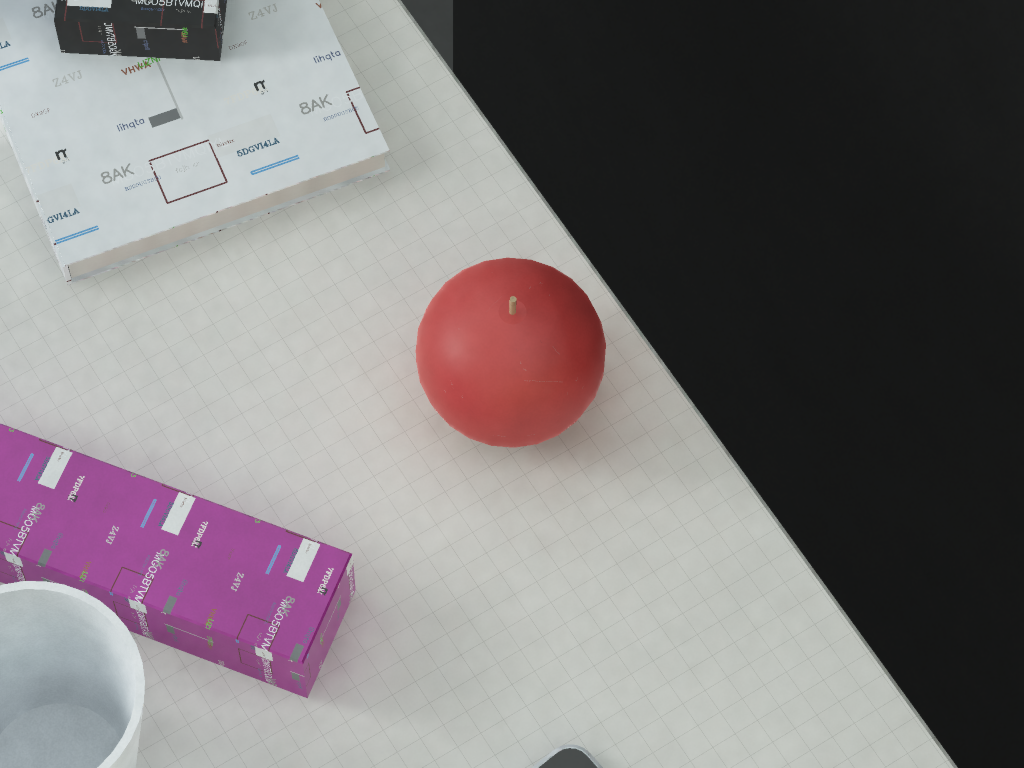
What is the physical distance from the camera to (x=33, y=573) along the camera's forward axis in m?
1.039

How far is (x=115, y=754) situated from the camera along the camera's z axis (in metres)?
0.944

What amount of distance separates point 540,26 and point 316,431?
0.724 meters

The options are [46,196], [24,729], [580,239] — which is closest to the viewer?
[24,729]

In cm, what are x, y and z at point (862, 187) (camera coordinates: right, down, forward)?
(18.2, -10.2, 145.0)

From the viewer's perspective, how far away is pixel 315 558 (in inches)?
40.58

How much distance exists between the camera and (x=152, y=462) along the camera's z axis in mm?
1088

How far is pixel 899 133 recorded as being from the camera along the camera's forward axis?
1378 millimetres

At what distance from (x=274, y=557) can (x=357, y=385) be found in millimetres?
101

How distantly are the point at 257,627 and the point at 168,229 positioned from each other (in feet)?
0.606

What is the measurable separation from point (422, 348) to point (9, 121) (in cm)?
20.8

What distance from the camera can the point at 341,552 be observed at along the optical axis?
1032mm

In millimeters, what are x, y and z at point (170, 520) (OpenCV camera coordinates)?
(-127, 51, 1036)

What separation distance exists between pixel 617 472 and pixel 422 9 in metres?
1.161

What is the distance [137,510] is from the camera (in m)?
1.038

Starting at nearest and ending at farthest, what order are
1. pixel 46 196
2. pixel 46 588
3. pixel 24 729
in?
pixel 46 588 < pixel 24 729 < pixel 46 196

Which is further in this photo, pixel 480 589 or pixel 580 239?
pixel 580 239

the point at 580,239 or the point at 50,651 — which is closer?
the point at 50,651

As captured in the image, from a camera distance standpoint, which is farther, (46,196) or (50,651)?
(46,196)

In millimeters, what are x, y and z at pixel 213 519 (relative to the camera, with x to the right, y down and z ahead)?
(-111, 50, 1037)

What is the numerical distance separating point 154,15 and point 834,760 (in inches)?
15.82

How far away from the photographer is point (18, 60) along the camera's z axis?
114.8cm

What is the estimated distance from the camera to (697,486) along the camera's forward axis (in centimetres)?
108.8
